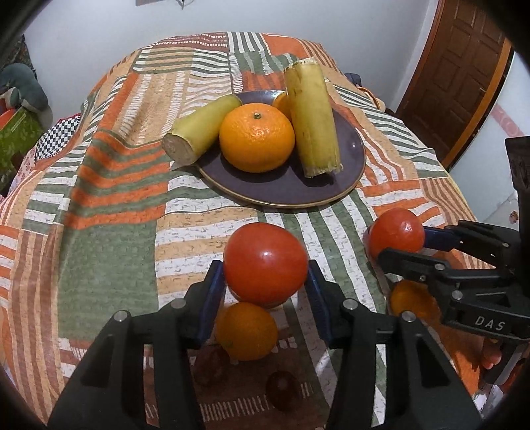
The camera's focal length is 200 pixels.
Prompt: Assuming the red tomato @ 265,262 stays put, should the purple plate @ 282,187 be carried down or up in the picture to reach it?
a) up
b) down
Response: b) down

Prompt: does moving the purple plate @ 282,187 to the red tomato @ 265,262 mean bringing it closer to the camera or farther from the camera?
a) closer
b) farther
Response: a) closer

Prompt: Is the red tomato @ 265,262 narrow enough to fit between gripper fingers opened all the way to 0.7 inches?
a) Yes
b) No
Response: b) No

